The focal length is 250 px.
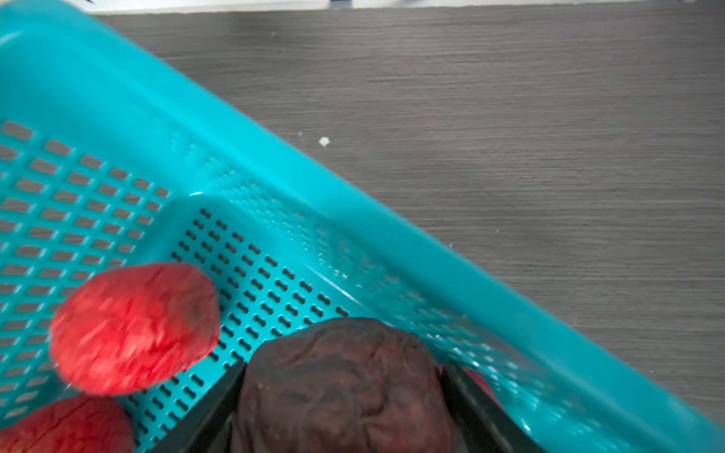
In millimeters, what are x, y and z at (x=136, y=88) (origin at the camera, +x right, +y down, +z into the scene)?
(-75, -46, 89)

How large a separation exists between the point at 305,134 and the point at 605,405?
0.200 m

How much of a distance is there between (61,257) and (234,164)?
0.460 feet

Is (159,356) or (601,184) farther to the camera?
(601,184)

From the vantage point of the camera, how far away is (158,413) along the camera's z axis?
0.173 meters

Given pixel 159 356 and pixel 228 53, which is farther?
pixel 228 53

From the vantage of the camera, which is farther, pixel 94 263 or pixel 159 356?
pixel 94 263

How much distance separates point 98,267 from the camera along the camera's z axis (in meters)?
0.158

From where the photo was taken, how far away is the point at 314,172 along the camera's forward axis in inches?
3.18

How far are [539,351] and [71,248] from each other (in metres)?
0.219

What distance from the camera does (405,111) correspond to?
0.195m

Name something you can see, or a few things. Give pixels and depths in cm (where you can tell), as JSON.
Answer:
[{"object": "shadowed apple", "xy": [340, 408]}, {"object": "neighbour apple", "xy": [133, 325]}, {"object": "teal basket", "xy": [391, 242], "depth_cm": 7.7}]

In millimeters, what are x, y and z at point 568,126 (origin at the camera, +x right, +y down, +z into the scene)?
(160, -70, 186)

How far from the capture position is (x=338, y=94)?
7.89 inches

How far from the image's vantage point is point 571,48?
0.194 meters

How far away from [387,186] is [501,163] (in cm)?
8.4

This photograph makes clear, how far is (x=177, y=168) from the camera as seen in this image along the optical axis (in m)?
0.157

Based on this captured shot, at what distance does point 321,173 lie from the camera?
0.081 metres
